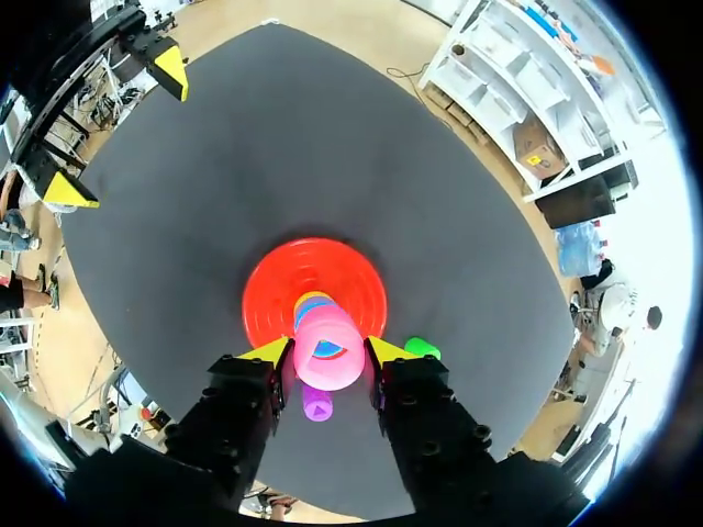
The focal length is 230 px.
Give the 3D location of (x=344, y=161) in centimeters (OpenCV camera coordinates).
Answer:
(0.9, -13.0, 30.0)

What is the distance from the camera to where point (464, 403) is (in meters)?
0.294

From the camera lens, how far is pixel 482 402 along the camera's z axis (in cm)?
30.1

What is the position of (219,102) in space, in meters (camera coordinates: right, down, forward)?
(-0.194, -0.252, 0.281)

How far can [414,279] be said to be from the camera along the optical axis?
0.299 m

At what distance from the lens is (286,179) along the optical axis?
286mm

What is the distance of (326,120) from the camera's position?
0.995ft

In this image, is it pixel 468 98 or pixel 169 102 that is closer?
pixel 169 102

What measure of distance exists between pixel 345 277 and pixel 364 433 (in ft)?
0.783

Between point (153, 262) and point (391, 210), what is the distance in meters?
0.340

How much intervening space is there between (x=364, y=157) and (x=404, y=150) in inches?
2.70

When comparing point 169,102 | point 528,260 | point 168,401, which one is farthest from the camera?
point 528,260

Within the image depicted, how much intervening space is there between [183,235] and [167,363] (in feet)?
0.606

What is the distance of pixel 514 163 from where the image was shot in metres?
1.090

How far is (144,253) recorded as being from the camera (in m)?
0.246

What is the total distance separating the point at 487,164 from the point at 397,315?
4.774ft

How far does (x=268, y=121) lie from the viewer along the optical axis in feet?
0.952

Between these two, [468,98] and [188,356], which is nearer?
[188,356]

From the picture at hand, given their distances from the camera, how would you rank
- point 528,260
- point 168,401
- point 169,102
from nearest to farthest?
point 168,401
point 169,102
point 528,260

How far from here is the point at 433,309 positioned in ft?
0.982

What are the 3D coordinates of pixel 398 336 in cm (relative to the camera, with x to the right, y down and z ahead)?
(8.0, 10.6, 28.8)

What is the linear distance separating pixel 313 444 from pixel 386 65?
1.913 m

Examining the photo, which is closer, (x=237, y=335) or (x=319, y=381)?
(x=319, y=381)
